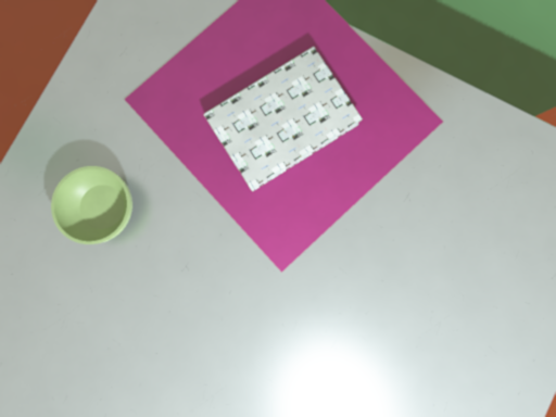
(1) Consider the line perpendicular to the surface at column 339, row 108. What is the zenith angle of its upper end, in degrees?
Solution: 0 degrees.
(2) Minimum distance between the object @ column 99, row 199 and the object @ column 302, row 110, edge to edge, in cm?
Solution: 16.3 cm.
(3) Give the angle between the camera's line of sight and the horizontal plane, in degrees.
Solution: 85 degrees.
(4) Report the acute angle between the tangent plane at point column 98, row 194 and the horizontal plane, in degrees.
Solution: 0 degrees.
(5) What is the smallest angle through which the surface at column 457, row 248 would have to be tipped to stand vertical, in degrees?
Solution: 90 degrees.
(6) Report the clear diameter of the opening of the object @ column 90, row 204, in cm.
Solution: 11.3 cm.
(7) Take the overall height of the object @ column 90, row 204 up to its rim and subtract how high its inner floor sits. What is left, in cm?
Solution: 3.6 cm.
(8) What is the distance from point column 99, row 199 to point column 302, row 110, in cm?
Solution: 36.7 cm.
